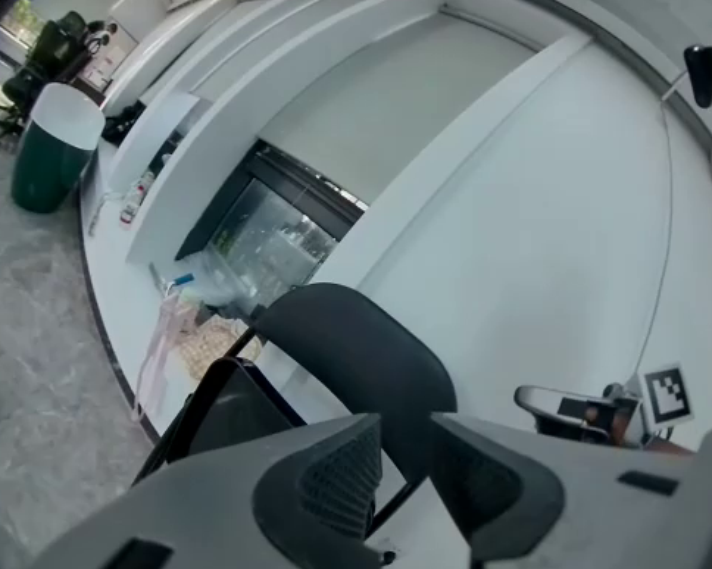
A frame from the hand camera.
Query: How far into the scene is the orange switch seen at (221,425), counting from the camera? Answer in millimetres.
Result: Not in frame.
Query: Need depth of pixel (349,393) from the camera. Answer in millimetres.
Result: 385
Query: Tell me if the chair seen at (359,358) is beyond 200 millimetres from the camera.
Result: Yes.
